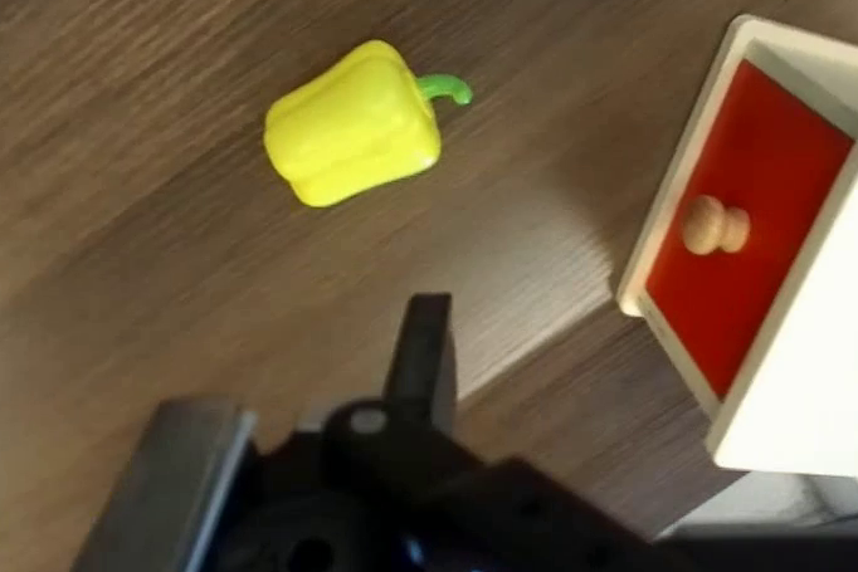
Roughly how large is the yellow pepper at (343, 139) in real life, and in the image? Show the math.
Real size ≈ 6.7 cm
Endpoints: (285, 179), (438, 75)
Size in pixels = √((438 − 285)² + (179 − 75)²) = 185 px
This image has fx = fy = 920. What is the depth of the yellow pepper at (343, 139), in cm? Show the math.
Distance from the camera = focal length × real size / size in pixels = 920 × 6.7 / 185 = 33.3 cm
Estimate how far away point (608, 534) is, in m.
0.087
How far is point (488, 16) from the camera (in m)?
0.352
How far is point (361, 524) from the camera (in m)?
0.109
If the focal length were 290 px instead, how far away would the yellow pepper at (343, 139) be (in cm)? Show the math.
Distance from the camera = focal length × real size / size in pixels = 290 × 6.7 / 185 = 10.5 cm
